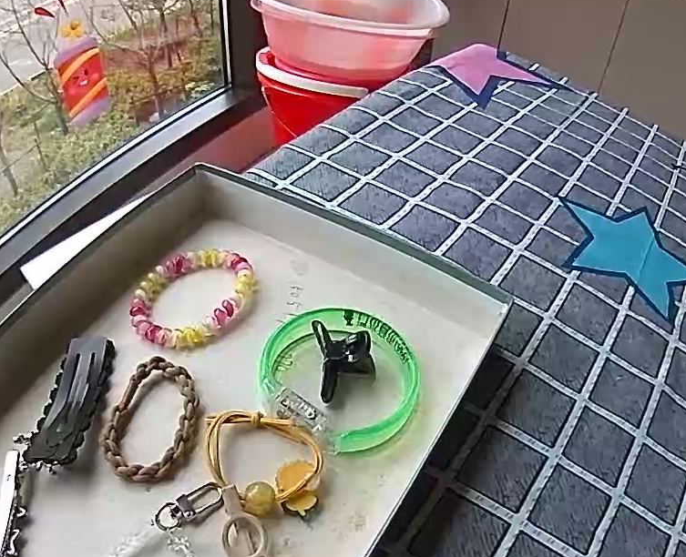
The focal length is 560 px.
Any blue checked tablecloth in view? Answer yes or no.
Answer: Yes
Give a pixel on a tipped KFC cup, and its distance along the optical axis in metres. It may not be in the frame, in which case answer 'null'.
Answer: null
